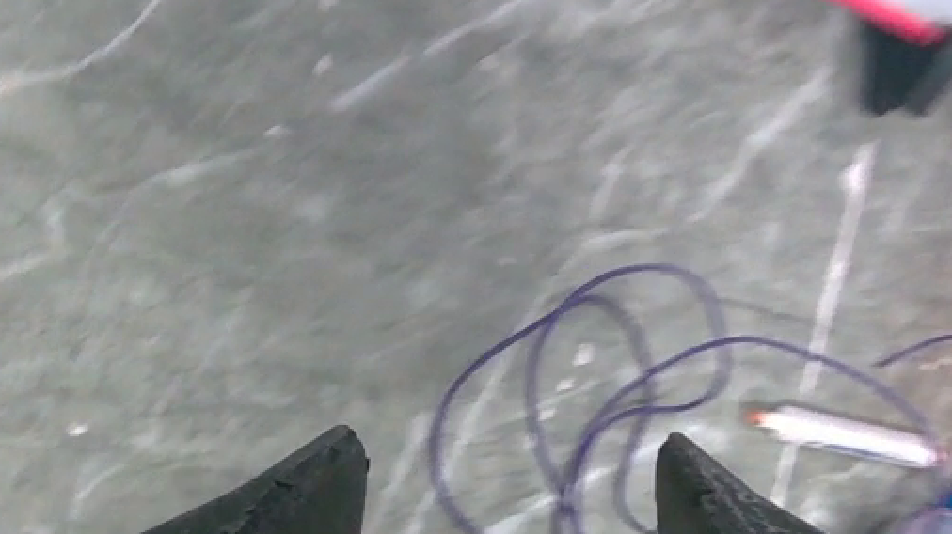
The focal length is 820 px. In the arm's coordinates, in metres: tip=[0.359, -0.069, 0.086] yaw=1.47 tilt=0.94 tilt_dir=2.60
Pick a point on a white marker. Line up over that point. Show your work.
White marker: pixel (806, 427)
Where the gripper would land: (367, 394)
Offset right in the picture ≈ 0.160 m
Offset up in the picture ≈ -0.019 m
Picture right, in the arm's axes = (cos(yaw), sin(yaw)) = (cos(1.47), sin(1.47)) = (0.101, 0.995)
Picture up, in the arm's axes = (-sin(yaw), cos(yaw)) = (-0.995, 0.101)
Move = offset right × picture right + offset up × picture up = 0.160 × (0.101, 0.995) + (-0.019) × (-0.995, 0.101) = (0.035, 0.157) m
Target = tip + move = (0.359, -0.069) + (0.035, 0.157) = (0.394, 0.088) m
Distance to move = √(0.035² + 0.157²) = 0.161 m
Lined up before moving (within 0.02 m)? 0.161 ≥ 0.02, so no
